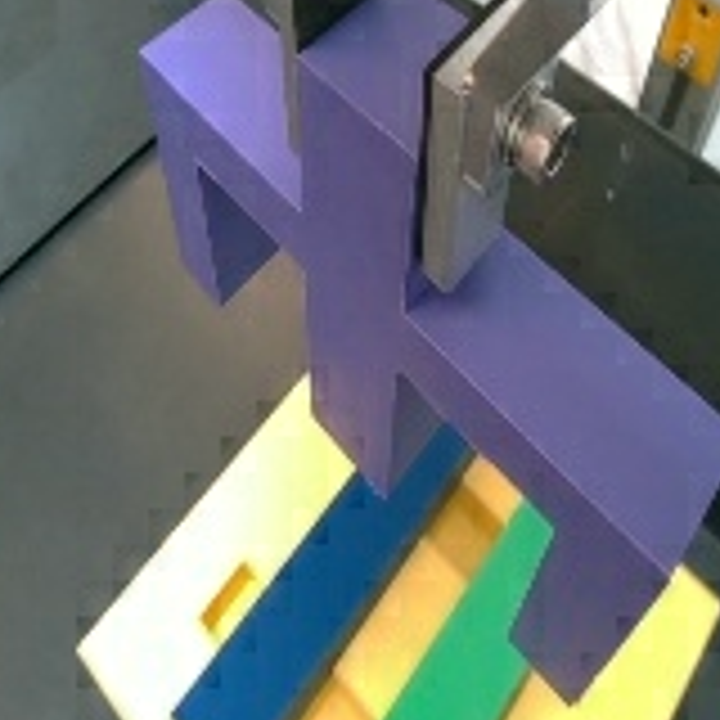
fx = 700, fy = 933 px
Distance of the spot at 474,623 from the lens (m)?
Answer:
0.327
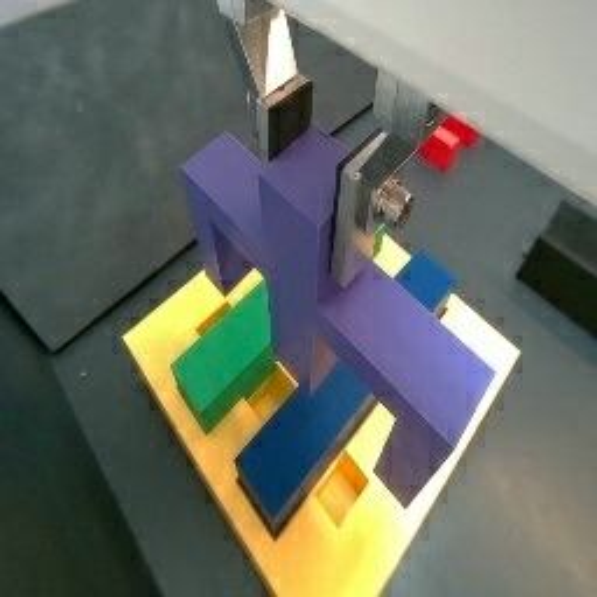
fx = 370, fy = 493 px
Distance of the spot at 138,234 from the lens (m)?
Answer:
0.381
